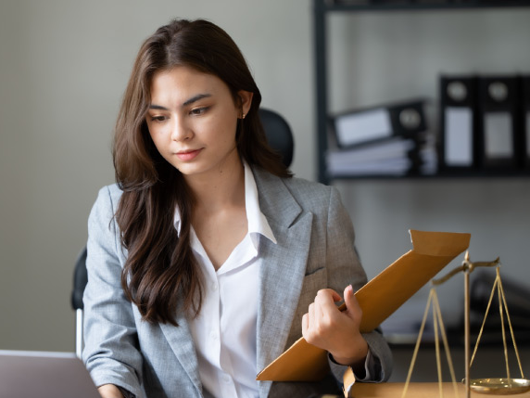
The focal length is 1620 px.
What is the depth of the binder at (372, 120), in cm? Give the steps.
Opposite edges: (333, 132), (425, 115)
Physical size: about 24.1 cm
Size in pixels = sqrt((425 - 333)^2 + (132 - 115)^2) = 94 px
Distance = focal length * physical size / size in pixels = 1620 * 24.1 / 94 = 415.3 cm
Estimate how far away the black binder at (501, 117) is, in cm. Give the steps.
Opposite edges: (499, 75), (502, 170)
Physical size: about 24.0 cm
Size in pixels = sqrt((502 - 499)^2 + (170 - 75)^2) = 95 px
Distance = focal length * physical size / size in pixels = 1620 * 24.0 / 95 = 409.3 cm
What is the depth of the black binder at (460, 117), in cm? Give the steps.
Opposite edges: (458, 75), (458, 169)
Physical size: about 24.1 cm
Size in pixels = 169 - 75 = 94 px
Distance = focal length * physical size / size in pixels = 1620 * 24.1 / 94 = 415.3 cm
